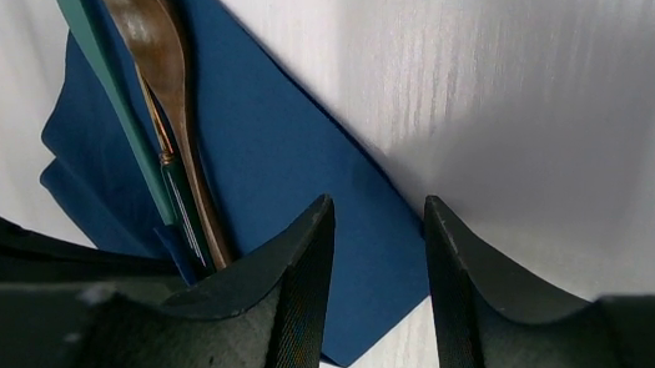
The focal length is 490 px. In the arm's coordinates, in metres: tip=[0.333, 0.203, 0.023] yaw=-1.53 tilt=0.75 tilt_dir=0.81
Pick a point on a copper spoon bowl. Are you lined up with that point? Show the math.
Copper spoon bowl: at (144, 16)
Spot straight below the gripper: (392, 195)
Gap right in the image ≈ -0.090 m
Gap up in the image ≈ 0.053 m
Image right, in the arm's axes = (cos(yaw), sin(yaw)) = (cos(-1.53), sin(-1.53)) = (0.041, -0.999)
Image up, in the arm's axes = (-sin(yaw), cos(yaw)) = (0.999, 0.041)
Move = gap right × image right + gap up × image up = -0.090 × (0.041, -0.999) + 0.053 × (0.999, 0.041) = (0.049, 0.092) m
New position = tip + move = (0.333, 0.203) + (0.049, 0.092) = (0.382, 0.295) m
Length of the move = √(0.049² + 0.092²) = 0.104 m
Lined up (within 0.02 m)? 0.104 ≥ 0.02, so no
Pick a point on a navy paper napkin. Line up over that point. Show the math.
Navy paper napkin: at (275, 151)
Spot straight below the gripper: (392, 195)
Gap right in the image ≈ -0.050 m
Gap up in the image ≈ 0.005 m
Image right, in the arm's axes = (cos(yaw), sin(yaw)) = (cos(-1.53), sin(-1.53)) = (0.041, -0.999)
Image up, in the arm's axes = (-sin(yaw), cos(yaw)) = (0.999, 0.041)
Move = gap right × image right + gap up × image up = -0.050 × (0.041, -0.999) + 0.005 × (0.999, 0.041) = (0.003, 0.050) m
New position = tip + move = (0.333, 0.203) + (0.003, 0.050) = (0.336, 0.253) m
Length of the move = √(0.003² + 0.050²) = 0.050 m
Lined up before moving (within 0.02 m)? 0.050 ≥ 0.02, so no
